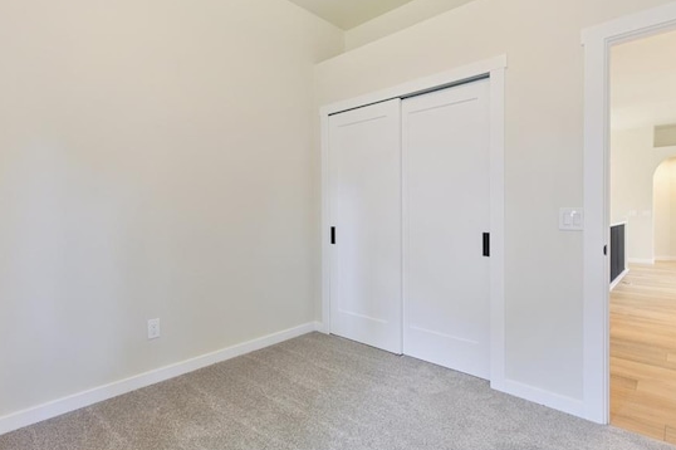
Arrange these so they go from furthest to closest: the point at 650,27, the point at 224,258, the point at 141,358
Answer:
the point at 224,258
the point at 141,358
the point at 650,27

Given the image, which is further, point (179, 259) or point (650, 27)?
point (179, 259)

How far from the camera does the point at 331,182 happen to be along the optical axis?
3428 mm

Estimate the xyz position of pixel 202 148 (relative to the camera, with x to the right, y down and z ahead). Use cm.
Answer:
(-102, -58, 266)

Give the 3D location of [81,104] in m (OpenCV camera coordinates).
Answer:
(-1.55, -0.72, 2.07)

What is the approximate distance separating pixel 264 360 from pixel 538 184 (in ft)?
7.50

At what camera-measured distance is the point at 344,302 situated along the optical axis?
3.37m

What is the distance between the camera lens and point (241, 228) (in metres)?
2.93

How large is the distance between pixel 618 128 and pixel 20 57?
9.93m

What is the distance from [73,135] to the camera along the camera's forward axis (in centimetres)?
205

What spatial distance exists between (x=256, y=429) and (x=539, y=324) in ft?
5.68

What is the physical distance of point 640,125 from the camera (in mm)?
7746

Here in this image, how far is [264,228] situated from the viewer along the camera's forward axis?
3105mm

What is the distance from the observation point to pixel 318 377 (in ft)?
8.36

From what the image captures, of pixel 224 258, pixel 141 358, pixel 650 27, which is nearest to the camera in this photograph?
pixel 650 27

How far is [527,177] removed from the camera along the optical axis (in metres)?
2.26

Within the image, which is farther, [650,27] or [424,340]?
[424,340]

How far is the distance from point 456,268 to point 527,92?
123cm

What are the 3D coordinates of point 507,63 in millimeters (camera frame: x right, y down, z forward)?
(1051, -1013, 2299)

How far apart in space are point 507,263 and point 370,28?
277 centimetres

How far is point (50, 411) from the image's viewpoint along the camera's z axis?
2018 millimetres

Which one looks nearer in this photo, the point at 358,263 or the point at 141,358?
the point at 141,358

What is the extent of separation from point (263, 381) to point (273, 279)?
0.92 meters
